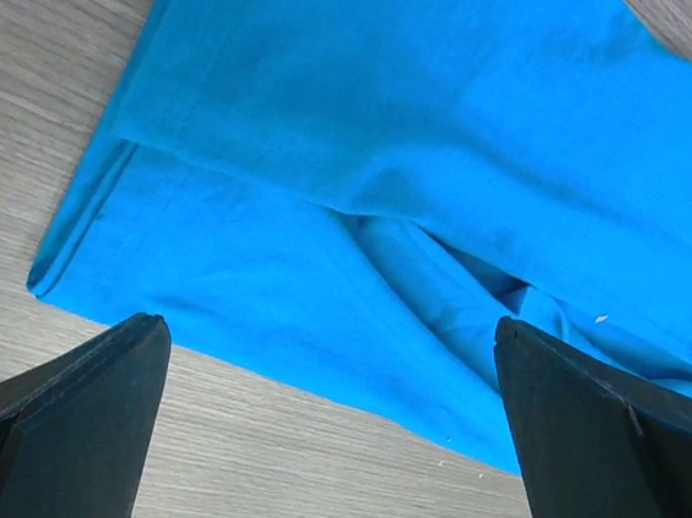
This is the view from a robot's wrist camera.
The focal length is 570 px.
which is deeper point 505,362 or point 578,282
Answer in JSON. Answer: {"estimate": "point 578,282"}
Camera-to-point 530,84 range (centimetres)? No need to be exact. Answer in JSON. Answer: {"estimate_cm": 21}
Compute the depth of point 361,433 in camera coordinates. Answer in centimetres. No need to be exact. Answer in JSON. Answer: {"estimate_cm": 29}
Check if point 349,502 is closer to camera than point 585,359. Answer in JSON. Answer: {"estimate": false}
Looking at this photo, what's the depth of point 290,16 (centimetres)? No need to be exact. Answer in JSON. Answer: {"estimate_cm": 17}
